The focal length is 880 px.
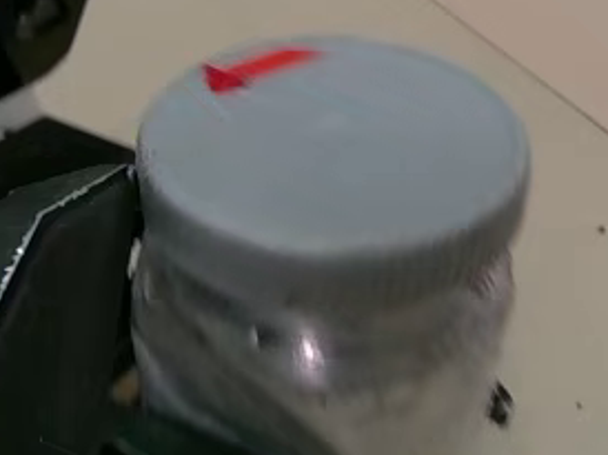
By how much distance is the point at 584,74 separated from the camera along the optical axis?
428 millimetres

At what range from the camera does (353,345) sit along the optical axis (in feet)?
0.326

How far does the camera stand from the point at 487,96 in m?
0.116

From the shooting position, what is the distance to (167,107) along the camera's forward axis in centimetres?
12.2

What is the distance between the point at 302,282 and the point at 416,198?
16 millimetres

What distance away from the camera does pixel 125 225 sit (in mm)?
98

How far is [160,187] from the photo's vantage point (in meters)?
0.104

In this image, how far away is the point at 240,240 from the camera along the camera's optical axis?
0.094 metres

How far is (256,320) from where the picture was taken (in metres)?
0.099

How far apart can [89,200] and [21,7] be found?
6.4 centimetres

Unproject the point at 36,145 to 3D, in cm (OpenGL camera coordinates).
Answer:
(-5.0, 1.6, -16.7)

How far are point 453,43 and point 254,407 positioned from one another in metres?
0.363

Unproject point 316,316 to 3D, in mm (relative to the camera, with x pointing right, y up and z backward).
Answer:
(1, -9, -97)

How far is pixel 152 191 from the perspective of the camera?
106mm

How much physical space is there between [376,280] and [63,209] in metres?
0.033

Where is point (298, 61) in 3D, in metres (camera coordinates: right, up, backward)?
(-0.001, 0.024, -0.127)

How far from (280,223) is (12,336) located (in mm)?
34

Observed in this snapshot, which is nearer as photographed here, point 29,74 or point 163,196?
point 163,196

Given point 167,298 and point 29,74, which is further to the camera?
point 29,74

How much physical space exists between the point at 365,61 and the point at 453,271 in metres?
0.041
